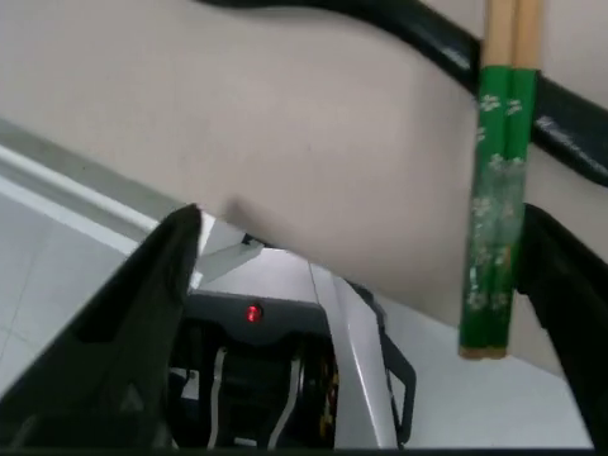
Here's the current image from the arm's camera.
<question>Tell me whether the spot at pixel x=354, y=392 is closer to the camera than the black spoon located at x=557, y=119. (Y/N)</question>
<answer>N</answer>
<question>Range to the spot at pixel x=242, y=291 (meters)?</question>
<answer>Approximately 0.732m.</answer>
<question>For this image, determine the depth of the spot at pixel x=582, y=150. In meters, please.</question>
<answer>0.110m, roughly.</answer>
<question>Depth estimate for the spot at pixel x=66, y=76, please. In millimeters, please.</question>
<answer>It's 146mm away.</answer>
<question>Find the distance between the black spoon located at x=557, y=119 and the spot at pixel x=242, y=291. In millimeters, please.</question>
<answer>It comes to 664mm.</answer>
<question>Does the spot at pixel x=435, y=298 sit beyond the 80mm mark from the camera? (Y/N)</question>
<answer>Y</answer>
